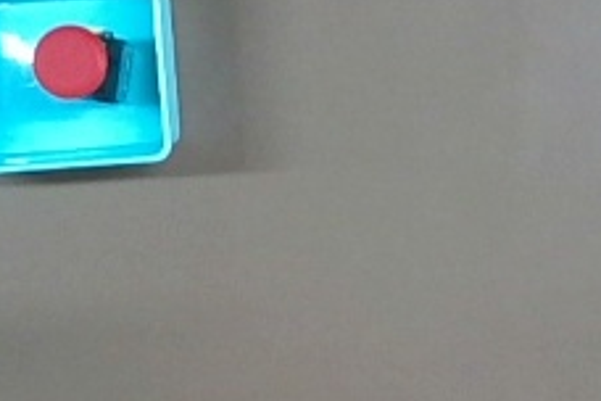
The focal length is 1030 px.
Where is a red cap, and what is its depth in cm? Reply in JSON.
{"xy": [69, 61], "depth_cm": 52.6}
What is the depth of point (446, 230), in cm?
61.4
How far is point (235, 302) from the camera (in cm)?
61.3
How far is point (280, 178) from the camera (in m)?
0.610
